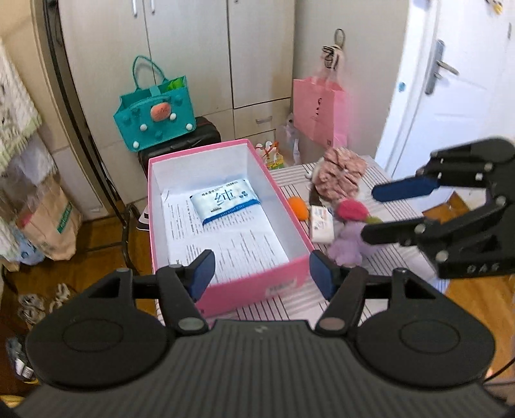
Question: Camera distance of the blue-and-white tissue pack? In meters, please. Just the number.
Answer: 0.486

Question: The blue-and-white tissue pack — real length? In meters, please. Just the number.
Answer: 0.125

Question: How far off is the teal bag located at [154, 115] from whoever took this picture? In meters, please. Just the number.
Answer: 0.773

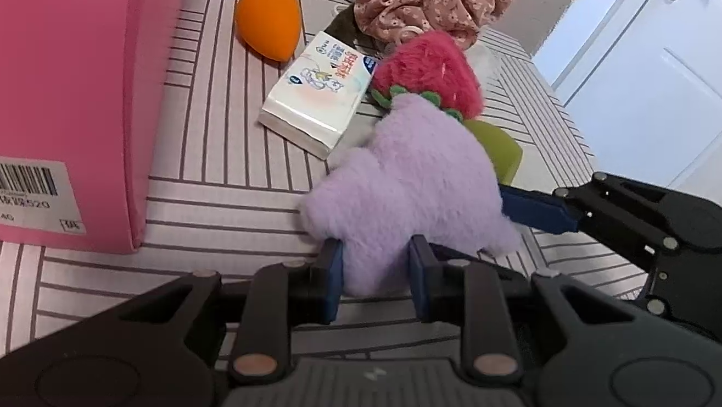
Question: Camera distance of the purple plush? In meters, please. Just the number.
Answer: 0.169

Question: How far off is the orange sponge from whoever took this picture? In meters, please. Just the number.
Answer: 0.219

